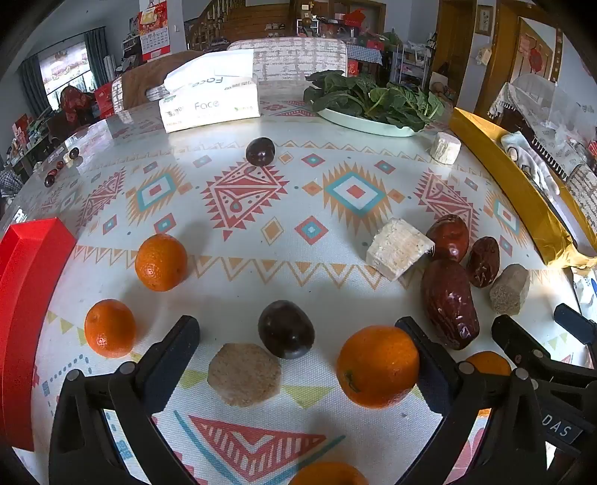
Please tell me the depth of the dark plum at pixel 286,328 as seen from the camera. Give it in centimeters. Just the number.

8.9

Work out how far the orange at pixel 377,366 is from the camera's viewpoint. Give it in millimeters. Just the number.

71

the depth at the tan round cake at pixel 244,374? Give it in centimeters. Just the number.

8.2

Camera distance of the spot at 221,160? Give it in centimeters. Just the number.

20.2

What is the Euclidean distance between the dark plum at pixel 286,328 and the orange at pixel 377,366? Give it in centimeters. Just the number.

3.9

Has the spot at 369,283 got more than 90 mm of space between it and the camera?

yes

